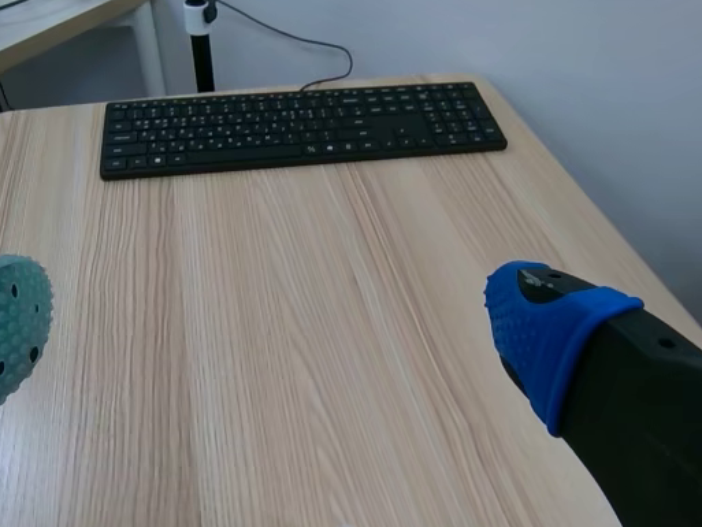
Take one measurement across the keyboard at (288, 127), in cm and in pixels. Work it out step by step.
Physical size ~ 41.4 cm
Edges: (103, 141), (491, 113)
Apparent size = sqrt((491 - 103)**2 + (141 - 113)**2) = 389 px
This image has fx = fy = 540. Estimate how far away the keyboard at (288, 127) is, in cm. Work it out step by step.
Distance = focal length * physical size / apparent size = 540 * 41.4 / 389 = 57.5 cm
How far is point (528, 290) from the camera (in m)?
0.100
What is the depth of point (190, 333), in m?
0.400
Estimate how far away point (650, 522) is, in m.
0.074
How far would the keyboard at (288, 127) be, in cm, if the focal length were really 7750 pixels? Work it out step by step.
Distance = focal length * physical size / apparent size = 7750 * 41.4 / 389 = 824.8 cm
